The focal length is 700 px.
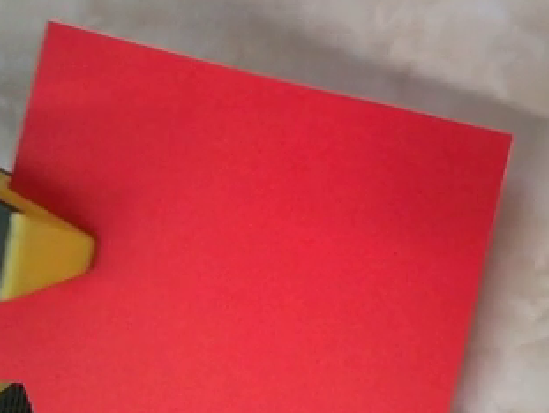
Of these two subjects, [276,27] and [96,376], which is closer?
[96,376]

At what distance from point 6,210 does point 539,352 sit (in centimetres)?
21.3

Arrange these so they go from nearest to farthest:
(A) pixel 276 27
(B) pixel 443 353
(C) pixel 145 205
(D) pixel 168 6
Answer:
(B) pixel 443 353, (C) pixel 145 205, (A) pixel 276 27, (D) pixel 168 6

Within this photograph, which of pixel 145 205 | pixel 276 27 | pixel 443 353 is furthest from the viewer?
pixel 276 27

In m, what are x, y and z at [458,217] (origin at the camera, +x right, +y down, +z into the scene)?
(0.071, 0.004, 0.263)

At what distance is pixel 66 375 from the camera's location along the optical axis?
305 mm

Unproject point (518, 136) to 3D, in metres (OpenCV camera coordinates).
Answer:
(0.110, -0.031, 0.302)

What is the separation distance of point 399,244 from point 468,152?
45 mm

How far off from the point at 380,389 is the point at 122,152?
0.461 feet

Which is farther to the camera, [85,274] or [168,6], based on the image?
[168,6]

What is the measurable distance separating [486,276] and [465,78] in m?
0.097

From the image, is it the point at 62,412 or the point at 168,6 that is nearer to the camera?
the point at 62,412

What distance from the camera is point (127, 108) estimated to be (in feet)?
0.955

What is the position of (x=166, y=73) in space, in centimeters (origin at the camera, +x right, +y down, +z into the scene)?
(-4.3, -5.4, 28.7)

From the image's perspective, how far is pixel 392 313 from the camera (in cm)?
27.1

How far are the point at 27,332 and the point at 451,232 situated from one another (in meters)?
0.179

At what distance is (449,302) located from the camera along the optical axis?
26.5 centimetres

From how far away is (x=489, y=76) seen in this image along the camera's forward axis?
12.53 inches

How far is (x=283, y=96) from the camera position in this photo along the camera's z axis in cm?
27.8

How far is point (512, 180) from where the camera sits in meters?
0.298

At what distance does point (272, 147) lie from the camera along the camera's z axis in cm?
28.0

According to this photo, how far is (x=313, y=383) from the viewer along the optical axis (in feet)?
0.923

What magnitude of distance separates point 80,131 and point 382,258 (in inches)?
5.27
